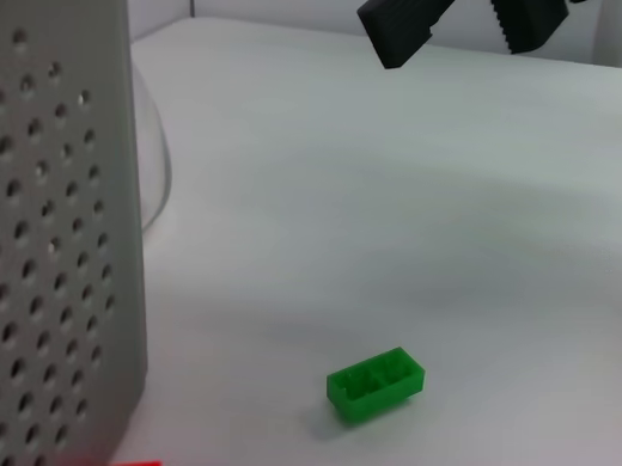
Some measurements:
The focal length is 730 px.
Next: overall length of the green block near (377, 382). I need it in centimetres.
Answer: I'd put the green block near (377, 382) at 3.4 centimetres.
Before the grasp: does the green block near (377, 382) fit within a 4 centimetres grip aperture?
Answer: yes
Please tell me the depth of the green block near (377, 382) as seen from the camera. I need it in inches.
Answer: It's 9.9 inches away.
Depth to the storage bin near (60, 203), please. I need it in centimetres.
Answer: Its depth is about 17.4 centimetres.
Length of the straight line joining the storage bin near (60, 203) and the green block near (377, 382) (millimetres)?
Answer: I get 126 millimetres.
